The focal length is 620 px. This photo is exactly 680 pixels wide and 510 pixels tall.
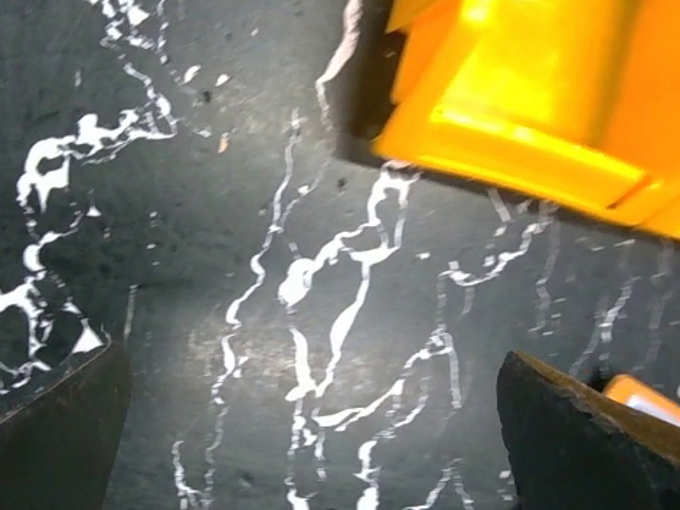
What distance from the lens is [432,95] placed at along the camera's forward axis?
0.209 meters

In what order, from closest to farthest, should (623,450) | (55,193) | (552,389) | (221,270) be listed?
(623,450) → (552,389) → (55,193) → (221,270)

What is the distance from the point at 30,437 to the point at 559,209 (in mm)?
252

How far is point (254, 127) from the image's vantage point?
249 mm

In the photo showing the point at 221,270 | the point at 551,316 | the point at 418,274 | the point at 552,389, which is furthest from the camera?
the point at 551,316

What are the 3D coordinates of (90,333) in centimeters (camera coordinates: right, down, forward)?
(-9.9, 3.1, 24.2)

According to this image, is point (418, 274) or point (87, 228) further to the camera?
point (418, 274)

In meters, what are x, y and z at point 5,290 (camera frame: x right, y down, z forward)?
(-0.127, 0.013, 0.231)

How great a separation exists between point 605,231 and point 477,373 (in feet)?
0.300

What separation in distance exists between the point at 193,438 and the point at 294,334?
61mm

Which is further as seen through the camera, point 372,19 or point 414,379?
point 414,379

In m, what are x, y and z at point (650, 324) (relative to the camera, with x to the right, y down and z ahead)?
(0.155, 0.035, 0.314)

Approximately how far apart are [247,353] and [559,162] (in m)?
0.145

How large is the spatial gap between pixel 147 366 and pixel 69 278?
4.6 centimetres

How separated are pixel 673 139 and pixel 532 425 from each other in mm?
167

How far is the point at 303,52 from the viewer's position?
0.823ft

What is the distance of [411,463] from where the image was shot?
28.8 centimetres

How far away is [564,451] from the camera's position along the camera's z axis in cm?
10.8

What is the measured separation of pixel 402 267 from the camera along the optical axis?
0.274m

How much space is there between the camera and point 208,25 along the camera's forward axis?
0.787ft

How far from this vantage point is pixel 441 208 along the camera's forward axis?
0.903ft

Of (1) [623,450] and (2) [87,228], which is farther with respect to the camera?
(2) [87,228]

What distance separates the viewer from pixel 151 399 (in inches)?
9.91
